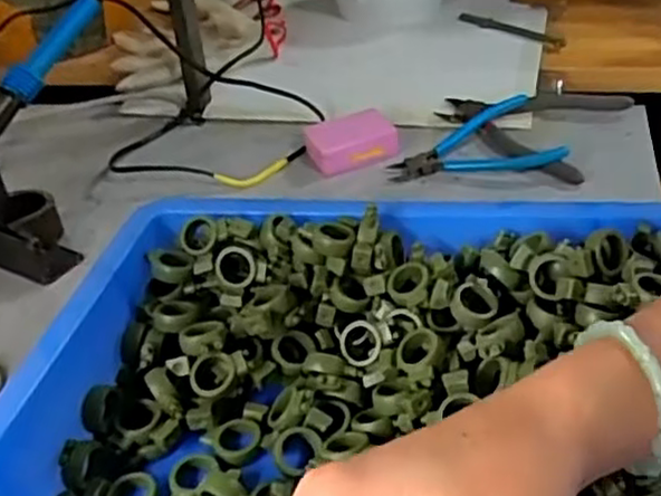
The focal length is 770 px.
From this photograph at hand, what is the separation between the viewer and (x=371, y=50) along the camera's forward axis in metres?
0.862

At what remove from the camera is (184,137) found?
778 mm

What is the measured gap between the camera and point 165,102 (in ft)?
2.764

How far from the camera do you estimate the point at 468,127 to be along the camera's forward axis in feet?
2.269

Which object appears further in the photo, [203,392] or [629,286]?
[203,392]

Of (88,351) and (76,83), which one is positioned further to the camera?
(76,83)

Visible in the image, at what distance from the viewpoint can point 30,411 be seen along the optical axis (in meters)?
0.411

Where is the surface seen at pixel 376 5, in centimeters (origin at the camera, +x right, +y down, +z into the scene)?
(5.7, -29.4, 91.5)

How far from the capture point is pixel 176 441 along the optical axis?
447mm

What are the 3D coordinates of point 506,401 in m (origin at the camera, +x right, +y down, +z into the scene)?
(0.059, 0.051, 0.253)

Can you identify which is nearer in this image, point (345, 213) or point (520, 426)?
point (520, 426)

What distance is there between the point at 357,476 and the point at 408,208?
0.269 meters

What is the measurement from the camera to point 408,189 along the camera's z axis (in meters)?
0.659

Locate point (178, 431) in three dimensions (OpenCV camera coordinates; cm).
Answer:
(-8.4, 10.2, 44.5)

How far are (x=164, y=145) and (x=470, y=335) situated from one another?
434 mm

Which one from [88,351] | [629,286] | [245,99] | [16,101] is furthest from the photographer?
[245,99]

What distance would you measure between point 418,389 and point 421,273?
75 mm

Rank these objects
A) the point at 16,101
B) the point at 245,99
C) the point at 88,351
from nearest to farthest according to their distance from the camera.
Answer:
the point at 88,351, the point at 16,101, the point at 245,99

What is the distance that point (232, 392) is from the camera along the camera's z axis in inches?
18.19

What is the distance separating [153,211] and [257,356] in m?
0.127

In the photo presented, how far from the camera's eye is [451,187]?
649mm

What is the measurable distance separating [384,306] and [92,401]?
0.565ft
